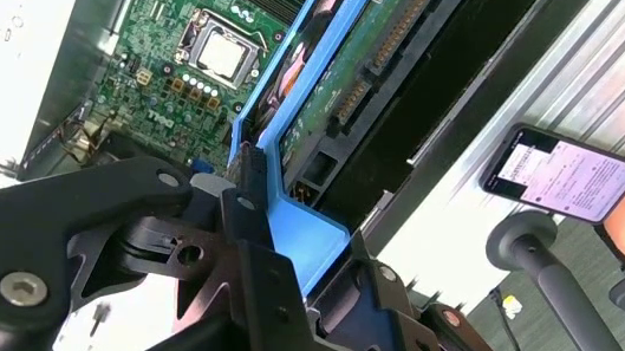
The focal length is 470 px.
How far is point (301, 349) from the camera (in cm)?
7.8
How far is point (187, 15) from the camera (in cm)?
40.6
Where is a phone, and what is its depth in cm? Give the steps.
Pixel: (545, 170)
Opposite edges: (549, 210), (571, 140)
Size in the image = sqrt((571 - 549)**2 + (210 - 140)**2) = 73 px
True size ~ 8.1 cm
Depth = focal length * true size / size in the image = 470 * 8.1 / 73 = 52.2 cm
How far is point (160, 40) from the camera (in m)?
0.417
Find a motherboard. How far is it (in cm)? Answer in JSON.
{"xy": [195, 47], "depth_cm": 41.7}
